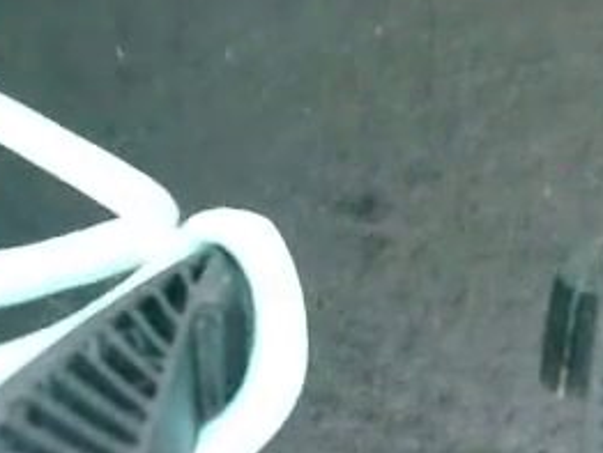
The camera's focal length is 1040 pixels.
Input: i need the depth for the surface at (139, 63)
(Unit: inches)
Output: 10.6 in.
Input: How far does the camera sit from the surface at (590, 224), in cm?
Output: 26.4 cm.
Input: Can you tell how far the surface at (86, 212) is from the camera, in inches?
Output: 10.5 in.
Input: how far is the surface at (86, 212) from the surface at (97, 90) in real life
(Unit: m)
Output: 0.032 m.
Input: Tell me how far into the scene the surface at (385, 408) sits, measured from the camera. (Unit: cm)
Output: 26.5 cm.
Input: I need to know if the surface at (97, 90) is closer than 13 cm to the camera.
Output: No.
